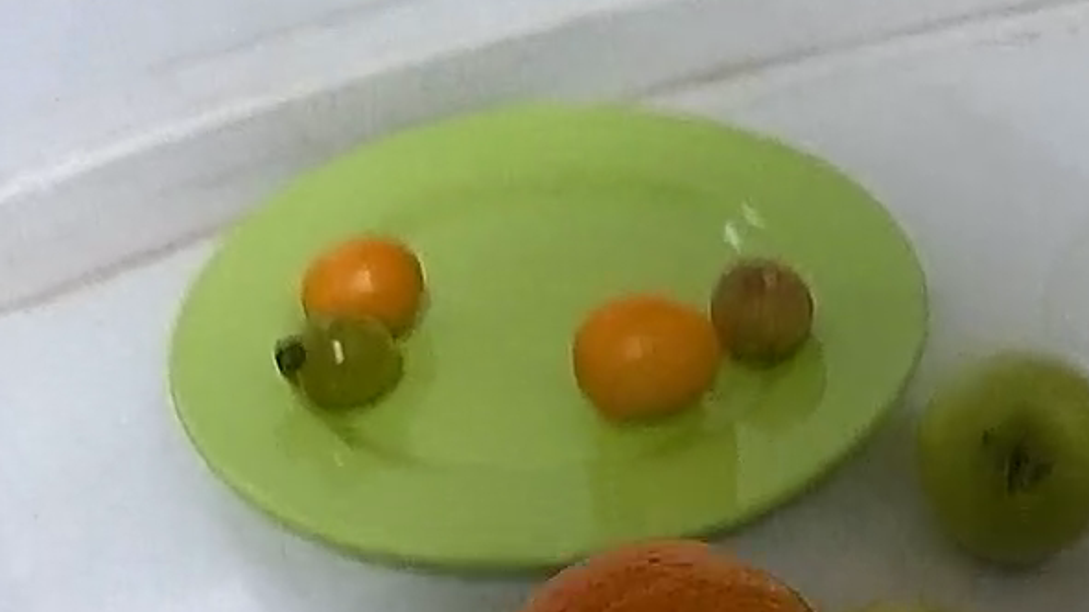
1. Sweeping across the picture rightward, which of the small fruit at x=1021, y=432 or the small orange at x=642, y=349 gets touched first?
the small orange
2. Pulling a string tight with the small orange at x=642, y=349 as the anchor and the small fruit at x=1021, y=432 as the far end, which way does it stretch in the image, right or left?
right
